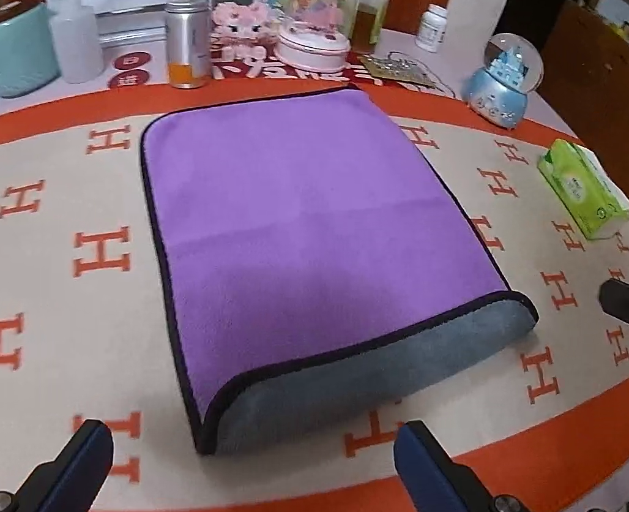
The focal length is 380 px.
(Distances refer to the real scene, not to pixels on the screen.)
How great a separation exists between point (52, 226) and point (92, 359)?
132 mm

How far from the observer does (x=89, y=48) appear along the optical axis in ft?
1.248

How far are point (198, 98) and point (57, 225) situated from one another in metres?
0.222

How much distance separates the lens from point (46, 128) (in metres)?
0.337

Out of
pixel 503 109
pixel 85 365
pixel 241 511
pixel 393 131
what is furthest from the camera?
pixel 503 109

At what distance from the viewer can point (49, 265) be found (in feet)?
0.791

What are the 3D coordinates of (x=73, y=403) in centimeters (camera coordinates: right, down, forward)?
(-15.1, 9.0, 18.9)

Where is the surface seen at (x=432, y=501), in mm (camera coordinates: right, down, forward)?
(34, 61, 81)

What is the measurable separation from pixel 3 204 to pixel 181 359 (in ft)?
0.799

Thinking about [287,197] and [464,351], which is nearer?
[464,351]

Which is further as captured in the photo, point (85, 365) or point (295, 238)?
point (295, 238)

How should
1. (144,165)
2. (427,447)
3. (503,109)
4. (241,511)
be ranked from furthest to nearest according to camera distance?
(503,109)
(144,165)
(241,511)
(427,447)

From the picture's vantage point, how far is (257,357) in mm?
233

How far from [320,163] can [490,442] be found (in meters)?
0.279

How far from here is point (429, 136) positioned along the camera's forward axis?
0.447 metres

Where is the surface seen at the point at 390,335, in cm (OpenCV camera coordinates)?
(5.2, 5.2, 25.0)

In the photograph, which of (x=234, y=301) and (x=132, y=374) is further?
(x=234, y=301)

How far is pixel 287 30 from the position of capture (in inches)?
18.24

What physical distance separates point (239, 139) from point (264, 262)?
0.480ft

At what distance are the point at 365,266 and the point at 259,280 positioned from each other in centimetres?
8.4

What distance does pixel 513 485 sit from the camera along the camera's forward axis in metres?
0.220

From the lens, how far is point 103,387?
0.659 ft

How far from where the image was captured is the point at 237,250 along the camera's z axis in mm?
276
